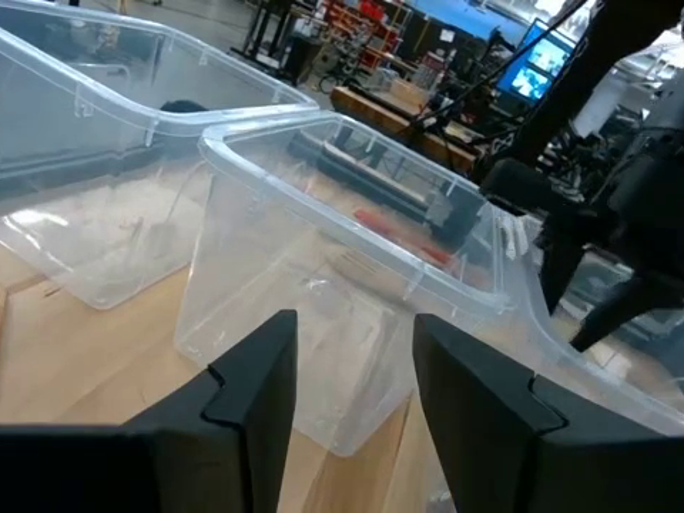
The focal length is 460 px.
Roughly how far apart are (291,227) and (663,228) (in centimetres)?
20.5

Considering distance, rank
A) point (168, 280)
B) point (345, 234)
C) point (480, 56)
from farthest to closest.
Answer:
point (480, 56) → point (168, 280) → point (345, 234)

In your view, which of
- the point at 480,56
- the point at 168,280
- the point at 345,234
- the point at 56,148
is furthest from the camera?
the point at 480,56

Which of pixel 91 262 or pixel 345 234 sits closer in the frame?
pixel 345 234

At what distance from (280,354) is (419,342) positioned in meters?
0.036

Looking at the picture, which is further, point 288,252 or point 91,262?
point 91,262

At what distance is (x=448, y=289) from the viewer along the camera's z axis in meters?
0.198

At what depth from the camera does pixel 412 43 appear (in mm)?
3671

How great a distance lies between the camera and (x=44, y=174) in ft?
0.912

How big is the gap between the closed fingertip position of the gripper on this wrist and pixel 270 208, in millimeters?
125

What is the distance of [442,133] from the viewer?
8.769 ft

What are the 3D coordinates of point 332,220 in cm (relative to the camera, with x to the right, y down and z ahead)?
(-0.4, -1.6, 20.3)

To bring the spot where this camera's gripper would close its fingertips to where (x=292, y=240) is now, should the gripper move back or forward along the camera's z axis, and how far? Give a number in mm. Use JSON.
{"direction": "forward", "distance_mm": 116}

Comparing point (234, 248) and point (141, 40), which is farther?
point (141, 40)

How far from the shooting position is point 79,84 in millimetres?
222

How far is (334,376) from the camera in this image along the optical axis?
0.854 ft

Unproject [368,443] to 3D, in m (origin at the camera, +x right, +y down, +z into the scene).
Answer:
(0.018, 0.129, 0.318)

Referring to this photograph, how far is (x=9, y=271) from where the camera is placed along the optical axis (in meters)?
0.309

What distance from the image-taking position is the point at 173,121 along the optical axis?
229mm

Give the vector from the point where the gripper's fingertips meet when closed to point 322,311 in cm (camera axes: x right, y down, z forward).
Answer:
(-1.4, 0.9, 13.1)

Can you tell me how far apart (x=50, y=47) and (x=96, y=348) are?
231mm

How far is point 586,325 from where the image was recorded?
31.3cm

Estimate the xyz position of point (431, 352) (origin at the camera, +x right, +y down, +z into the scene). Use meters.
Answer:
(0.018, 0.019, 0.094)

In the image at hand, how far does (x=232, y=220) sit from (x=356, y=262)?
69 mm

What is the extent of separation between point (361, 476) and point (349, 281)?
146 millimetres

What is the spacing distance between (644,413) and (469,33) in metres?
3.904

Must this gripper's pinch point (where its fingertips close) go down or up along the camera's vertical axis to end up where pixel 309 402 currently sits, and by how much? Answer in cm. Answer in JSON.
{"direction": "down", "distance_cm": 6.8}
